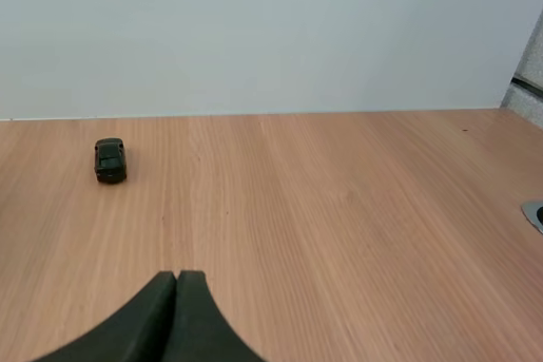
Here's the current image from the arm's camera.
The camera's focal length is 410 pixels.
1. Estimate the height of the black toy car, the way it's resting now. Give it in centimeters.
2.0 cm
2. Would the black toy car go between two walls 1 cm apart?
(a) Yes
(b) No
(b) No
